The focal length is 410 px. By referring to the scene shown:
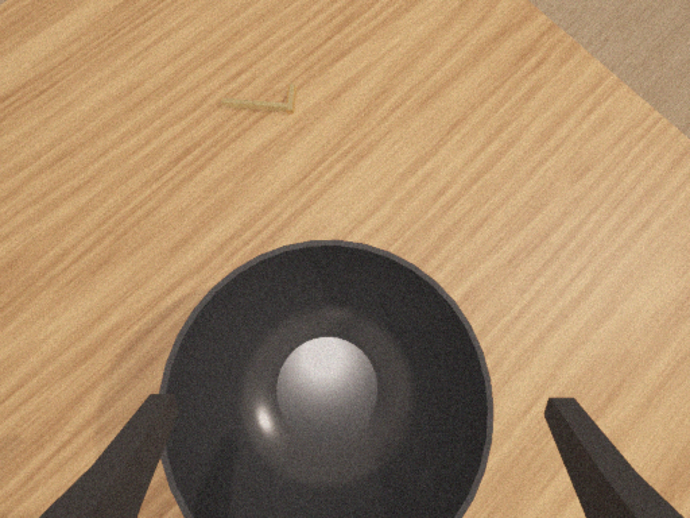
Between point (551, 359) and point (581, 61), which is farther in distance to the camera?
point (581, 61)

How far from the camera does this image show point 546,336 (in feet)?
0.870

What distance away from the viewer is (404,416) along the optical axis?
0.239 metres

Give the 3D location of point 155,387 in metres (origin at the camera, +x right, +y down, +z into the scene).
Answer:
(-0.114, 0.077, 0.245)

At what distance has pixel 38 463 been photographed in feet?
0.765

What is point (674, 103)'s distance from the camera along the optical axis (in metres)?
1.212

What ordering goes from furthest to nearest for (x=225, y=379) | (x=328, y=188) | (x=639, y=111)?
1. (x=639, y=111)
2. (x=328, y=188)
3. (x=225, y=379)

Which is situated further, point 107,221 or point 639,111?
point 639,111

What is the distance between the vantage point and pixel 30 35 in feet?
0.949

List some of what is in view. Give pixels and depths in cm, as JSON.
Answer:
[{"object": "hex key", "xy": [266, 104], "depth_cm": 28.2}, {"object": "bowl", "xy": [328, 391], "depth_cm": 24.6}]

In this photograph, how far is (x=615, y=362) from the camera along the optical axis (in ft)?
0.867

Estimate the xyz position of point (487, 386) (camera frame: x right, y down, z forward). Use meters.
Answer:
(0.067, 0.060, 0.192)

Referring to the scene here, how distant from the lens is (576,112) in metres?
0.301

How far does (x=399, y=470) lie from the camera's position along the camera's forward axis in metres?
0.223

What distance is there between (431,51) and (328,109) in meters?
0.093

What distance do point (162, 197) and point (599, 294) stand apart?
11.75 inches

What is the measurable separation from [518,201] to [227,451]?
24.2 centimetres

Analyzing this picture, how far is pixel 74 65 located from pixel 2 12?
0.226 ft
